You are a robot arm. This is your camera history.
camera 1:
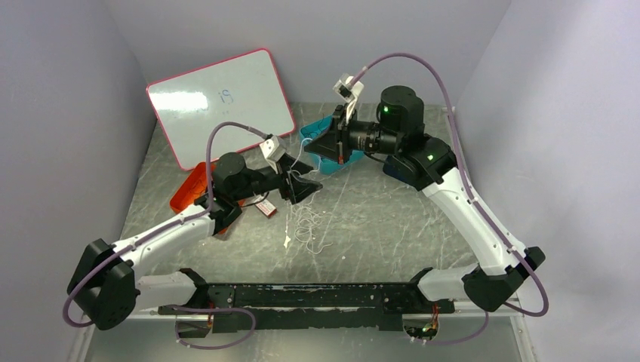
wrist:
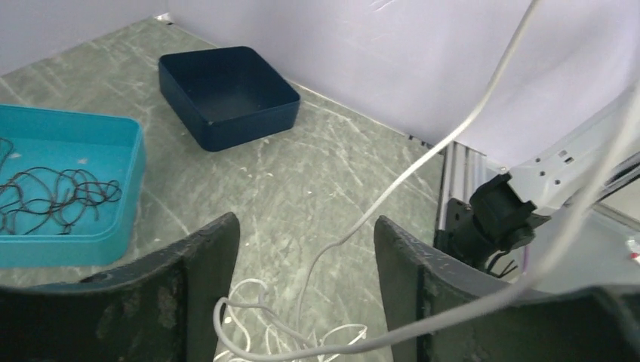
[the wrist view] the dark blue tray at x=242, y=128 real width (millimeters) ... 212
